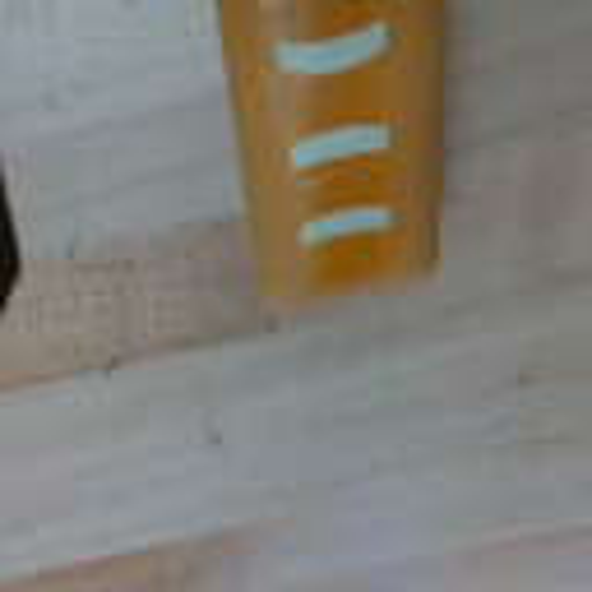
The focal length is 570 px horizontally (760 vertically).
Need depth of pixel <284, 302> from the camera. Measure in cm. Roughly 14.4 centimeters from the viewpoint.
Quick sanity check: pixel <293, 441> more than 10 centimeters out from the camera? Yes.
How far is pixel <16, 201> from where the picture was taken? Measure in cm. The depth is 15.5 centimeters.
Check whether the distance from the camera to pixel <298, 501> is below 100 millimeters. No.
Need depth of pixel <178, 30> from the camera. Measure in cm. 13.5 centimeters from the camera.
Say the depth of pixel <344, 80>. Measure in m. I'd estimate 0.115 meters.
